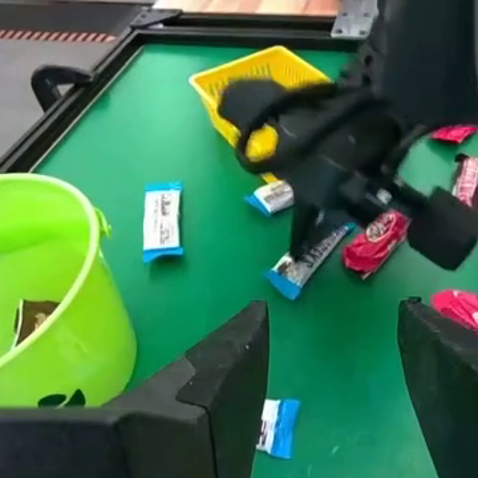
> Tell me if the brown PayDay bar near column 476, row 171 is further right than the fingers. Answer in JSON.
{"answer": true}
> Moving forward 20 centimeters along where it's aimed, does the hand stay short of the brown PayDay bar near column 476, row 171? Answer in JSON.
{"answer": true}
